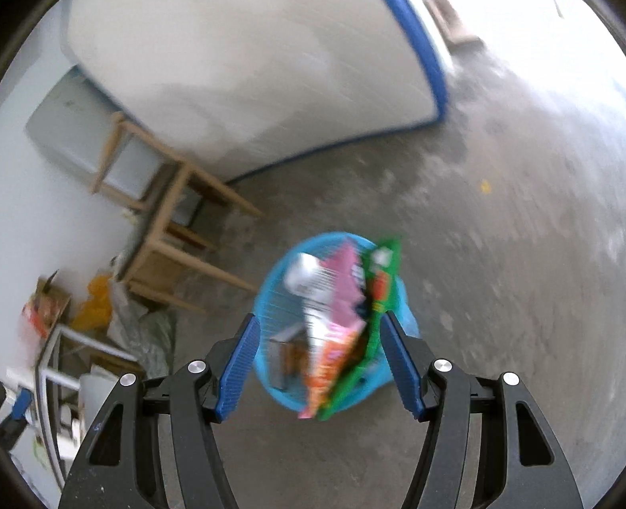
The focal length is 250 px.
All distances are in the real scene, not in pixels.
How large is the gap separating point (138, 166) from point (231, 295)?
1.181 meters

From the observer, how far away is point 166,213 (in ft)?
1.910

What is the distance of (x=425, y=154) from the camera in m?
0.589

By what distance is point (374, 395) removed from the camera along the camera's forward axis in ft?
1.416

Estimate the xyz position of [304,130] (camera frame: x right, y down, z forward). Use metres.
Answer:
(-0.035, -0.463, 0.835)

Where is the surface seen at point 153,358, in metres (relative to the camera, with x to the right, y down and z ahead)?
(-0.823, 0.524, 0.974)

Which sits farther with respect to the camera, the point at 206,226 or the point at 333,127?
the point at 206,226

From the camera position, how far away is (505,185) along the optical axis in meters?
0.405

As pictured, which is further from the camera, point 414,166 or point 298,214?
point 298,214

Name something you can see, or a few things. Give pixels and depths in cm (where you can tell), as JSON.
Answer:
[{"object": "green wrapper", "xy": [384, 283]}, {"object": "blue basket", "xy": [274, 315], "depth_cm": 42.4}, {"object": "floor", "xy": [513, 275], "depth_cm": 34.3}]

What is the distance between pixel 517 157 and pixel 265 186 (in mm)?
994

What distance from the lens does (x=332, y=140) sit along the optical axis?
83.8cm

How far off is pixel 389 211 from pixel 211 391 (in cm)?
59.3

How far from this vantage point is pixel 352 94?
24.48 inches

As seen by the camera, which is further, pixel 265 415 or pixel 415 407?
pixel 265 415

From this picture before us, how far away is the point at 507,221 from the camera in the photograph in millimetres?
381

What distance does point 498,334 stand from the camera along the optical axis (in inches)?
12.85

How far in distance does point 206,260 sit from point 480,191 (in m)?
1.195
